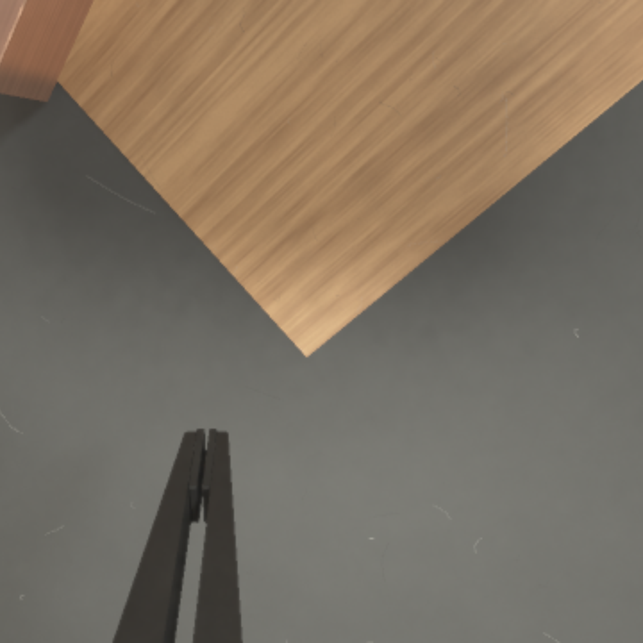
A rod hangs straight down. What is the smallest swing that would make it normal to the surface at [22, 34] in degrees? 89
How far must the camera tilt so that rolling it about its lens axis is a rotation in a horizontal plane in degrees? 14
